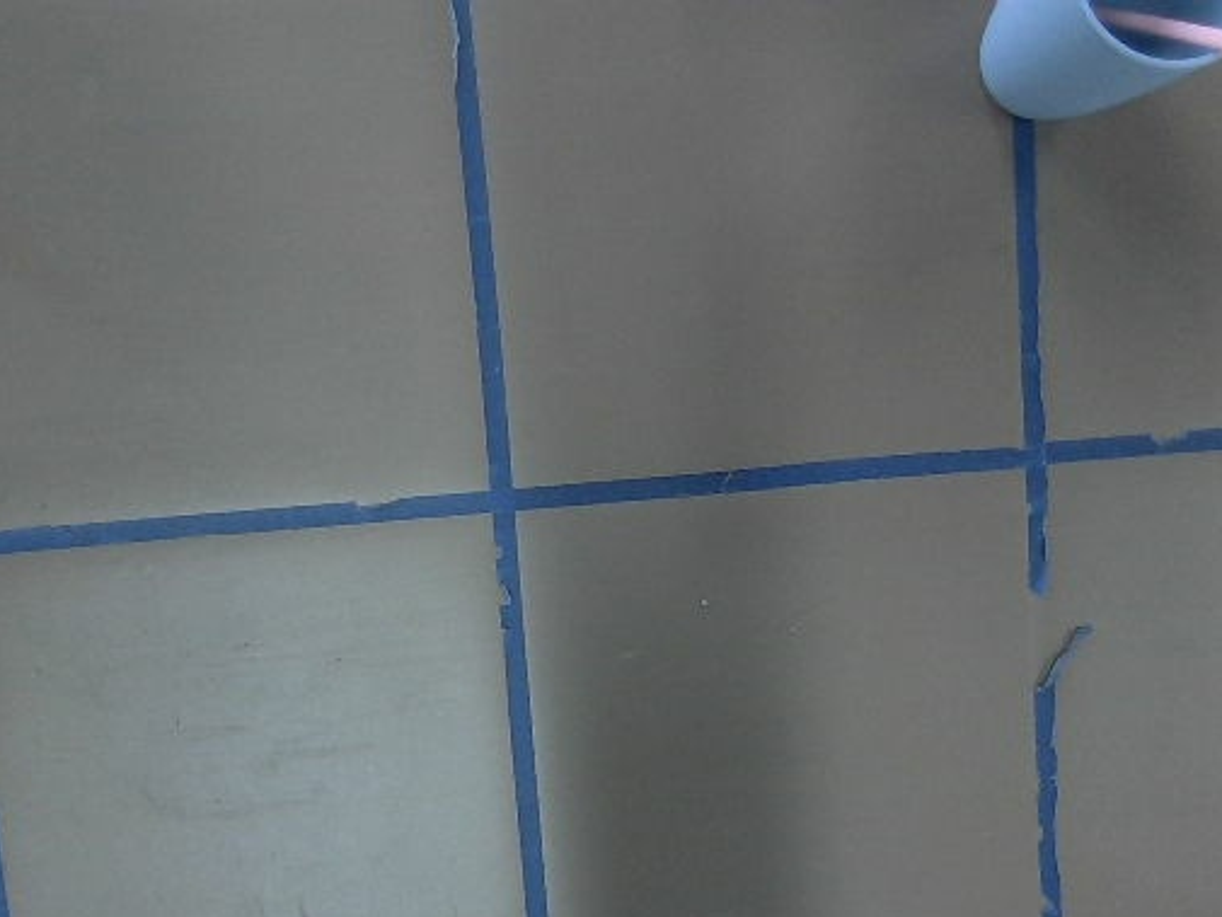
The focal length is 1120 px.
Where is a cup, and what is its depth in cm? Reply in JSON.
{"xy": [1082, 61], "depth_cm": 40.9}
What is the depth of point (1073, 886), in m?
0.528
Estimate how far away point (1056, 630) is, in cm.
51.5
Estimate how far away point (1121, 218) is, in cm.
49.8
